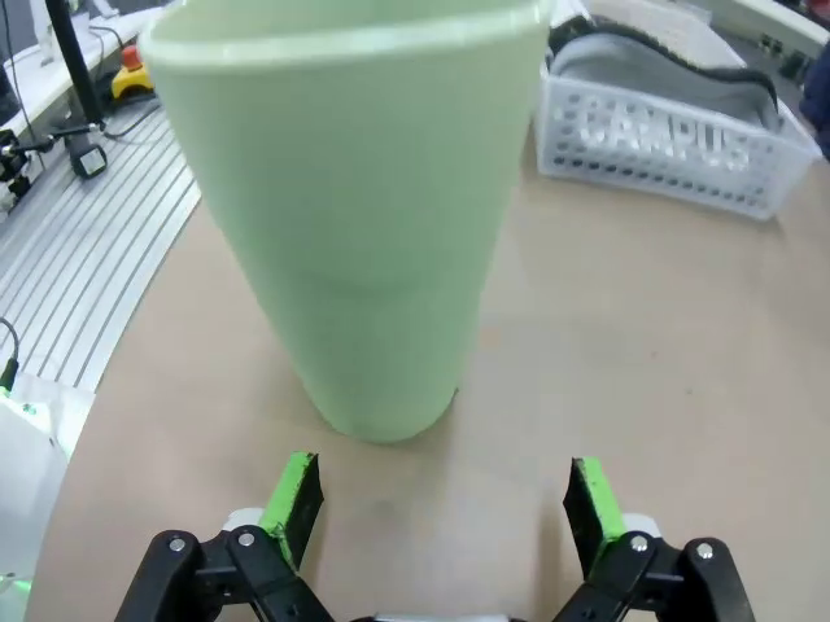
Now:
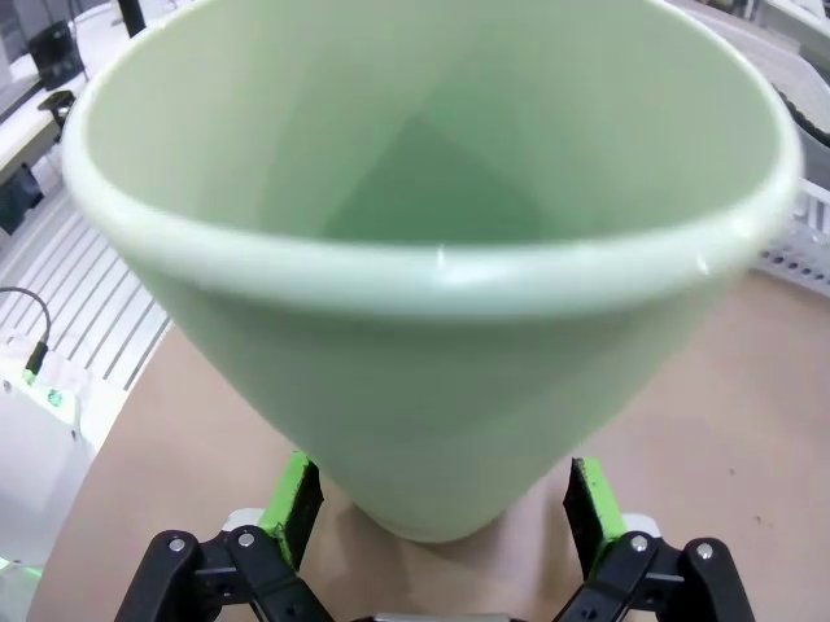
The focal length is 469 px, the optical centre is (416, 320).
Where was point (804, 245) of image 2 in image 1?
[695, 164]
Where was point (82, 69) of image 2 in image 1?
[21, 108]
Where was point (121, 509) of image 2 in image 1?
[110, 462]
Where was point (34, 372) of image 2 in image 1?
[8, 388]
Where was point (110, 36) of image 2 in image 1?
[43, 75]
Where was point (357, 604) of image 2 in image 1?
[333, 501]
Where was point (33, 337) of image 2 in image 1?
[3, 357]
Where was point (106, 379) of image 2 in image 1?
[77, 386]
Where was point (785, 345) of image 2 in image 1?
[689, 250]
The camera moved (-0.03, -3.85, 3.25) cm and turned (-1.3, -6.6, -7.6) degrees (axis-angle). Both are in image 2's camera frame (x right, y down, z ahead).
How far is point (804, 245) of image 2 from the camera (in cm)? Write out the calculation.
Same point in image 1: (695, 164)
Lens distortion: too large to triangulate
Depth by eye ≈ 20.7 cm
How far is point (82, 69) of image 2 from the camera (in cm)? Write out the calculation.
Same point in image 1: (21, 108)
Lens distortion: too large to triangulate
Depth by eye ≈ 53.2 cm
